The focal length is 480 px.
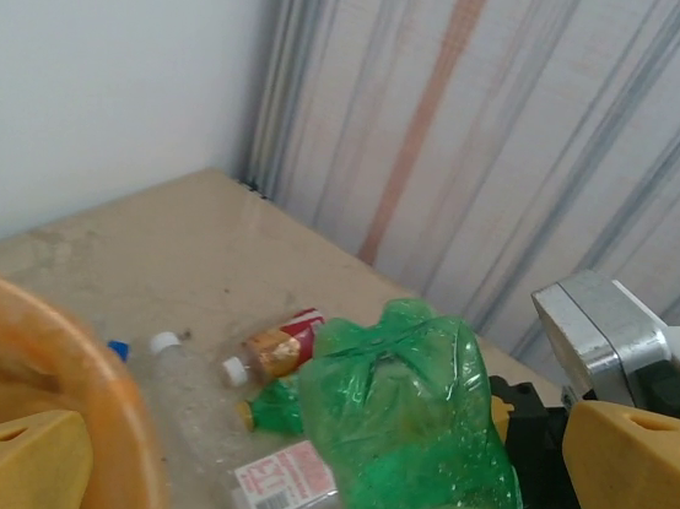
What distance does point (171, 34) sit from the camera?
65.6 cm

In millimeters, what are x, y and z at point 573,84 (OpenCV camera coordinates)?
(285, -208, 593)

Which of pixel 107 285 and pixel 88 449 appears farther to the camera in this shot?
pixel 107 285

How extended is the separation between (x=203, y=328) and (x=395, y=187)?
379 millimetres

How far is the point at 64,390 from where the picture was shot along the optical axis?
19.9cm

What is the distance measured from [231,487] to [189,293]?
26.8cm

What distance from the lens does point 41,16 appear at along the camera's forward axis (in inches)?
19.83

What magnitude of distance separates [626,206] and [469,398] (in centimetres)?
57.6

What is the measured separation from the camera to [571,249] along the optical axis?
2.192ft

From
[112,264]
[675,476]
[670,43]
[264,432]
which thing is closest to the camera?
[675,476]

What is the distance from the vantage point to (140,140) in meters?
0.71

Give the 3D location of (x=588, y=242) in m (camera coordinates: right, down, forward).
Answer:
(0.332, -0.016, 0.652)

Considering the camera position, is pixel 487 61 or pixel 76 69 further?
pixel 487 61

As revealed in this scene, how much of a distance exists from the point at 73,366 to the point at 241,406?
0.32 meters

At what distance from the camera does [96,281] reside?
587 mm

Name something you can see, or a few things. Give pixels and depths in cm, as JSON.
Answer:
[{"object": "green bottle", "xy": [409, 427], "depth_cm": 14.4}, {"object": "yellow cap", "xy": [246, 416], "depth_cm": 47.4}, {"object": "red label", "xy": [287, 482], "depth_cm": 41.5}]

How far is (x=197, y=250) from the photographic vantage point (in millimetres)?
686

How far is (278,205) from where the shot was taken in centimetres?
92.6
